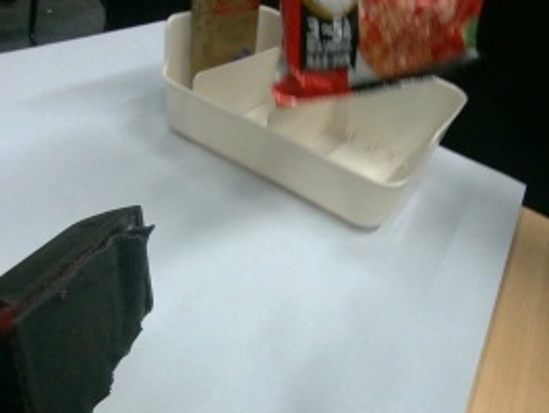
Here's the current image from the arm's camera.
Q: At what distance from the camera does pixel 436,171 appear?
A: 449 millimetres
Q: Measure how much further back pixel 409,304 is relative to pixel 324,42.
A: 60 millimetres
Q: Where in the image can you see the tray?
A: 318,164
